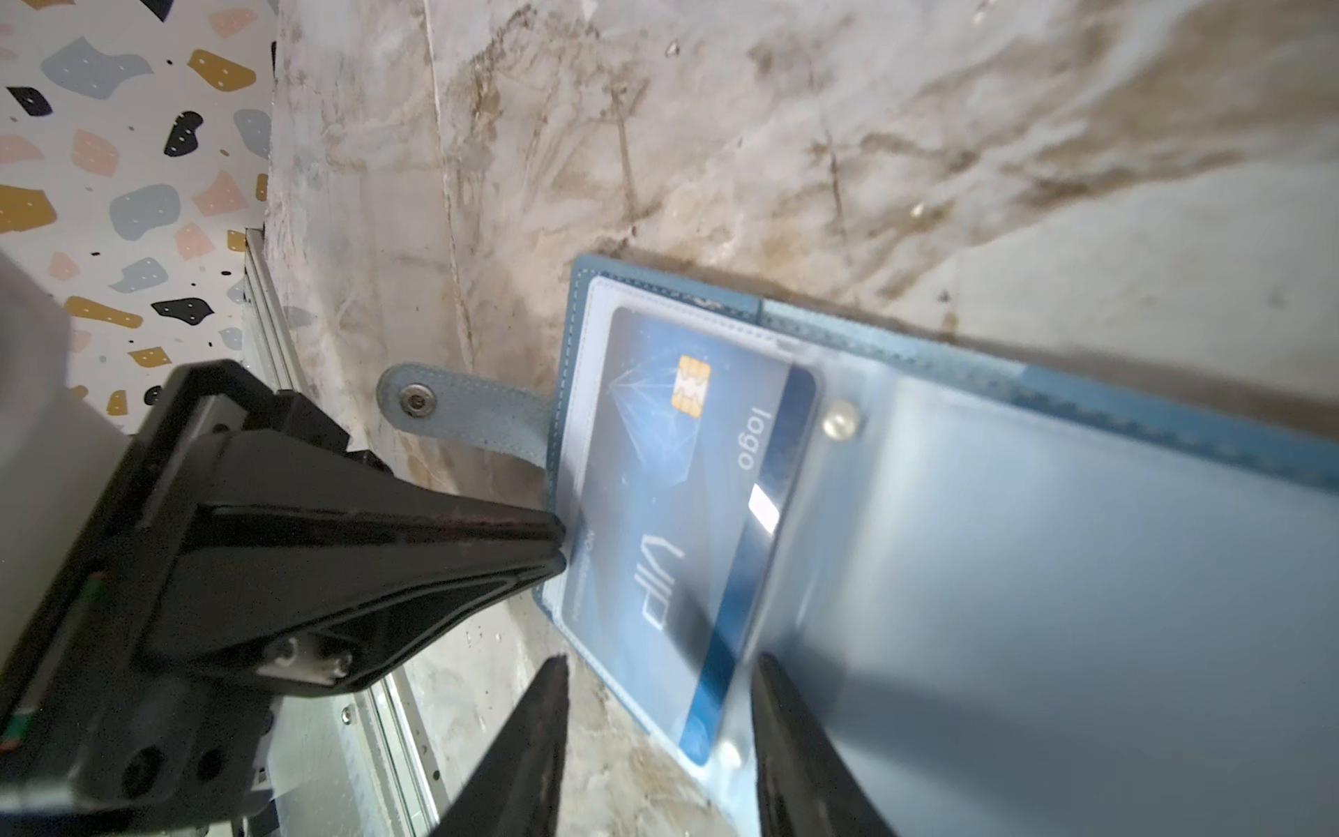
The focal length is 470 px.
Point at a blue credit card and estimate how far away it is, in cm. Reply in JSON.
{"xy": [704, 408], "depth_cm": 9.7}
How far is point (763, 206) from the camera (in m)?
0.09
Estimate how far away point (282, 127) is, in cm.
35.4
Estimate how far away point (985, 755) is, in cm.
7.0
